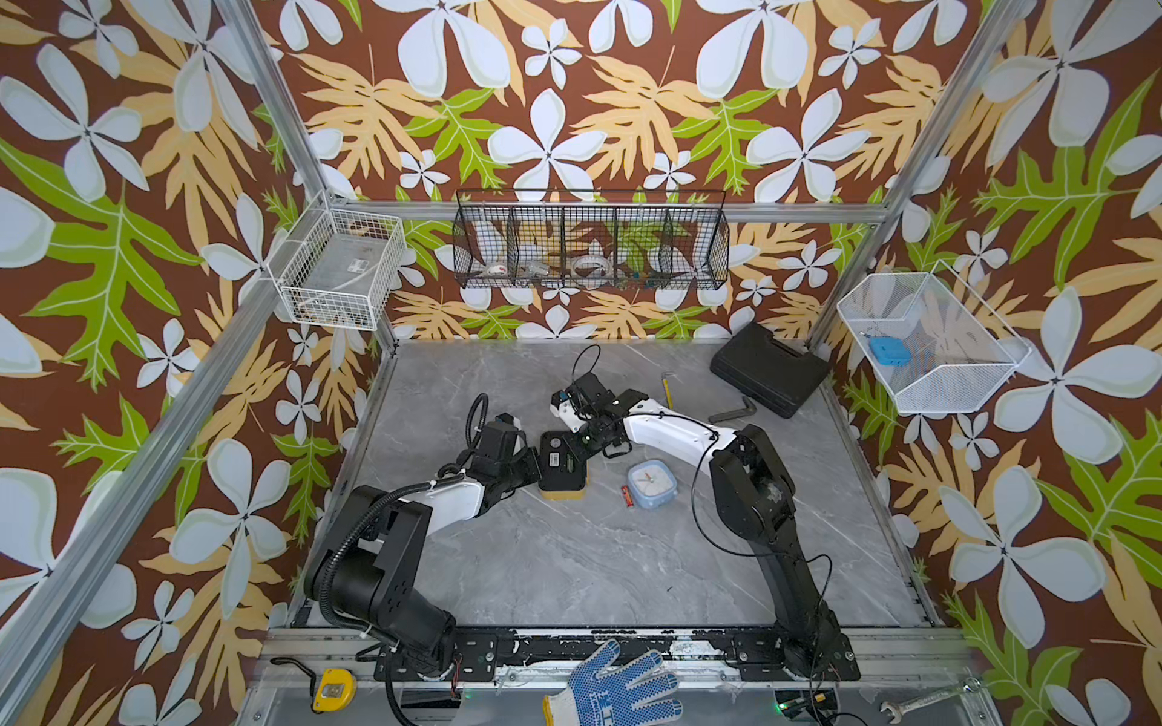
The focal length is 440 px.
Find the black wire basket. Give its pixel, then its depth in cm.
(514, 236), 98.4 cm
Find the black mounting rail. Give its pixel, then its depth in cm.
(701, 653), 76.8 cm
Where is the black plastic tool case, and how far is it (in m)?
(783, 376), 1.104 m
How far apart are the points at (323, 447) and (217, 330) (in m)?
0.364
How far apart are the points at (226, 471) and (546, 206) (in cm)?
73.7
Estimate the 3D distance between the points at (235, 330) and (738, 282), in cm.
104.1
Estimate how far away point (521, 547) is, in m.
0.882
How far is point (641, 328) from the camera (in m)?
1.238
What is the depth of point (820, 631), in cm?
63.7
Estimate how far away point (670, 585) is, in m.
0.834
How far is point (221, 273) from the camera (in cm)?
66.8
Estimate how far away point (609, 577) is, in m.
0.843
